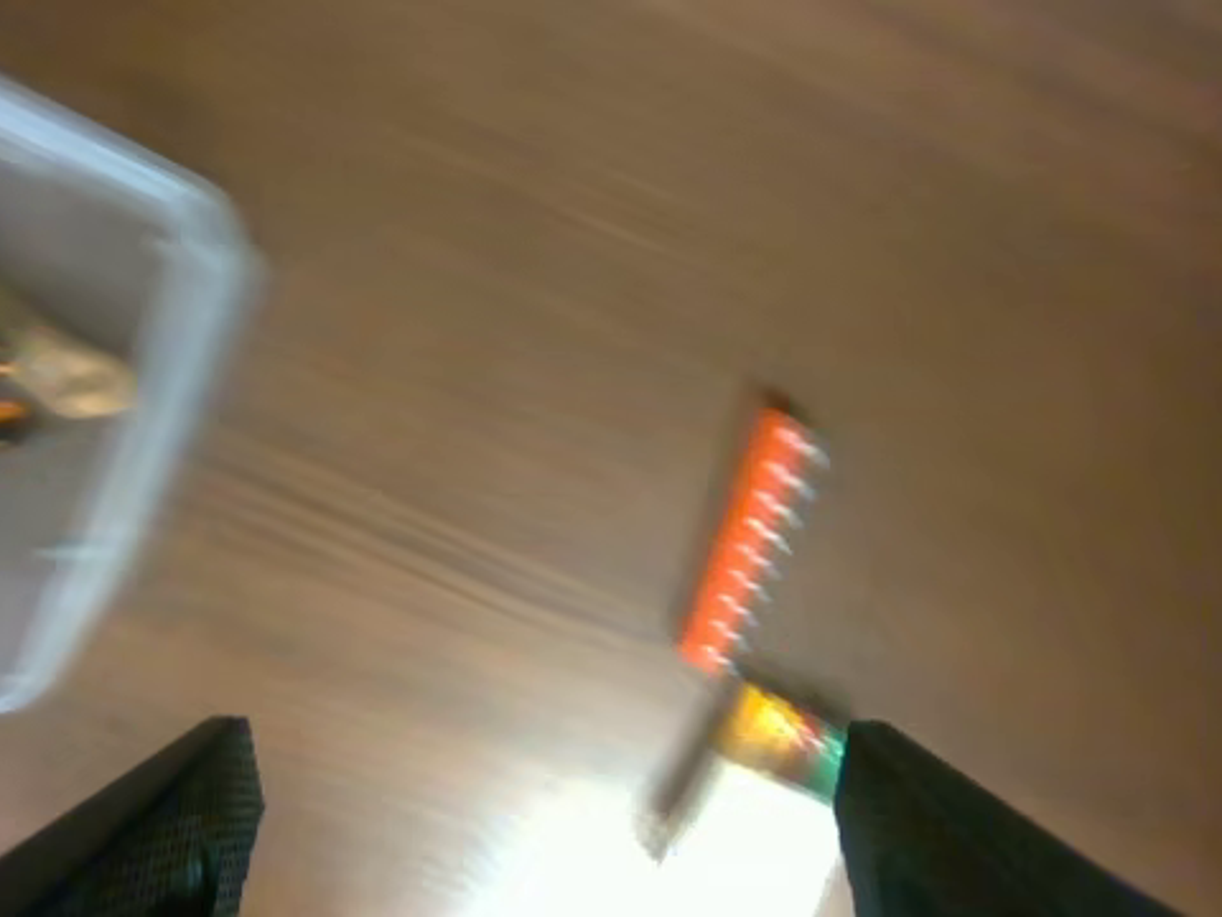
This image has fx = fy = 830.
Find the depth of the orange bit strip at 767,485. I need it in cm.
37.1 cm
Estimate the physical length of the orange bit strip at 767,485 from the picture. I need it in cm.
12.3 cm
